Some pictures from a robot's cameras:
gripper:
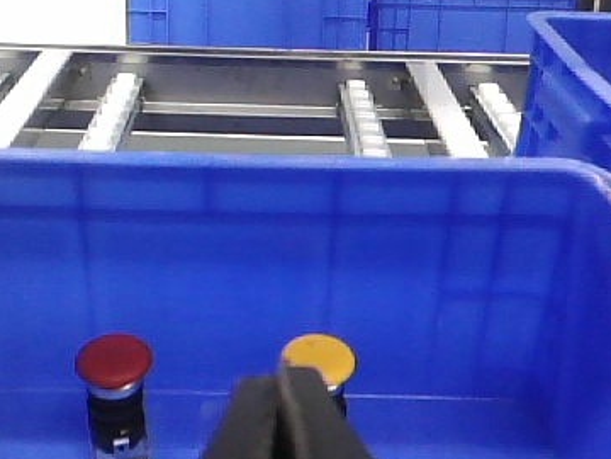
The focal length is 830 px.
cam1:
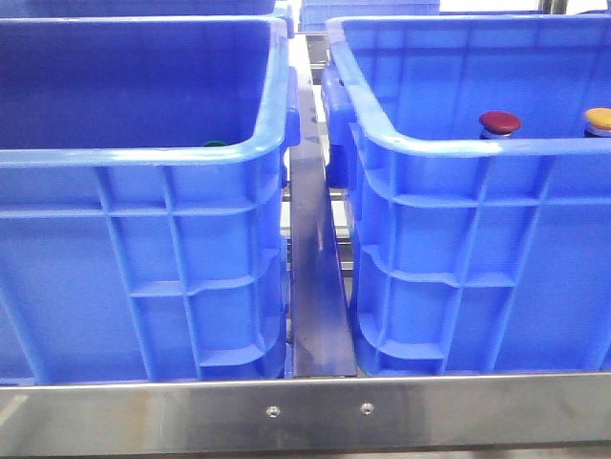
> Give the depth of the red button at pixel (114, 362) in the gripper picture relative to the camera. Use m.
about 0.426 meters
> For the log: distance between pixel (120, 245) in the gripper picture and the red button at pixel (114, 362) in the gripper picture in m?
about 0.070 meters
